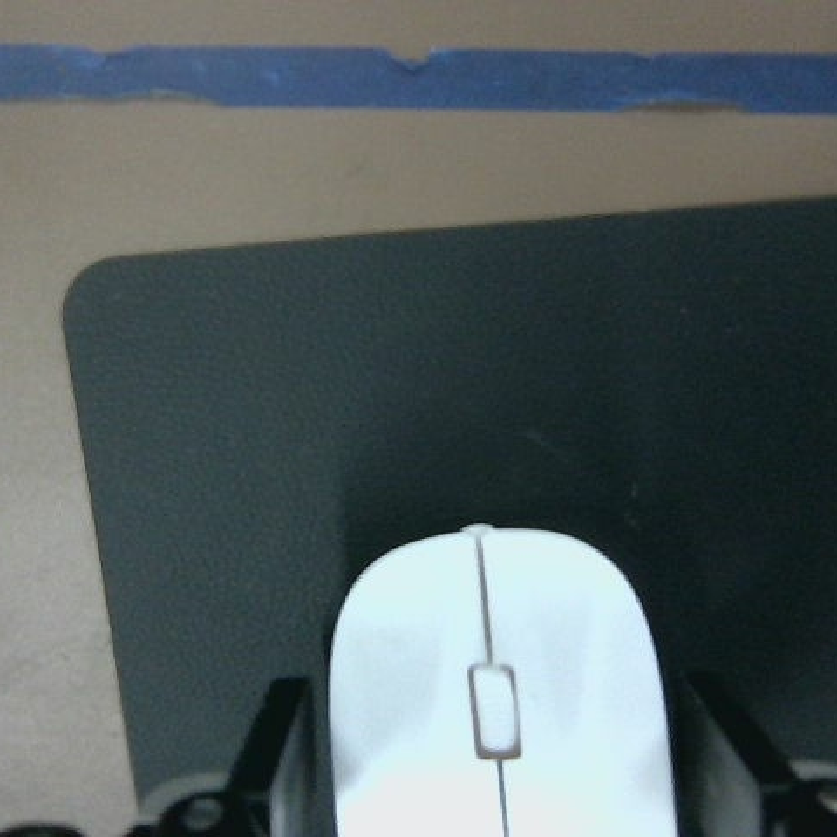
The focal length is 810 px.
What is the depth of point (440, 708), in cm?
13.5
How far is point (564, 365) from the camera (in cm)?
14.7
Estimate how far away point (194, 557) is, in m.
0.15
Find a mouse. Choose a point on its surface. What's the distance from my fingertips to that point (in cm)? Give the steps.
Where the fingertips would meet: at (492, 710), depth ≈ 16.0 cm
Mouse: at (496, 698), depth ≈ 13.4 cm
Forward = object depth - fingertip depth = 13.4 - 16.0 = -2.6 cm
Right of the fingertips ≈ -0.1 cm
Down from the fingertips ≈ -1.1 cm
Distance = sqrt(forward^2 + right^2 + down^2) = sqrt((-2.6)^2 + (-0.1)^2 + (-1.1)^2) = 2.8 cm
